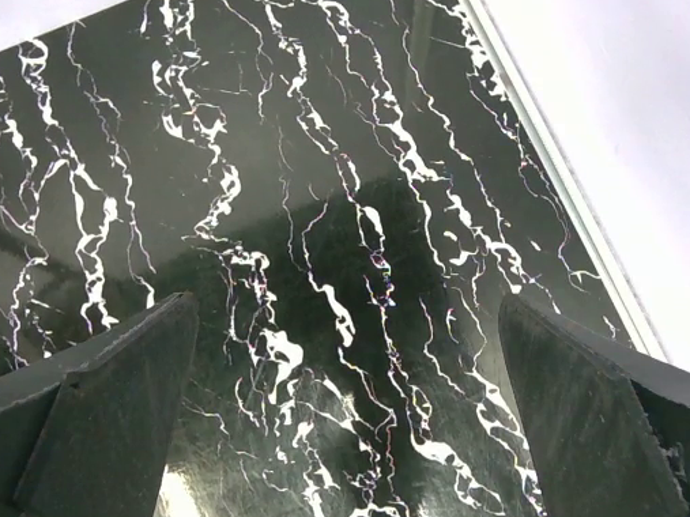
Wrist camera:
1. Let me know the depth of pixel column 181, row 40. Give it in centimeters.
Close to 47.7 centimeters.
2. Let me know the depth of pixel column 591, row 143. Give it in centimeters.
Close to 40.5 centimeters.
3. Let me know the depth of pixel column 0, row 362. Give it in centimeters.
Close to 44.2 centimeters.
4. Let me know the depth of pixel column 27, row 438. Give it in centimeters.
Close to 7.5 centimeters.
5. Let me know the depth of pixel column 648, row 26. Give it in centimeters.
Close to 30.4 centimeters.
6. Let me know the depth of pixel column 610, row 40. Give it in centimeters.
Close to 34.1 centimeters.
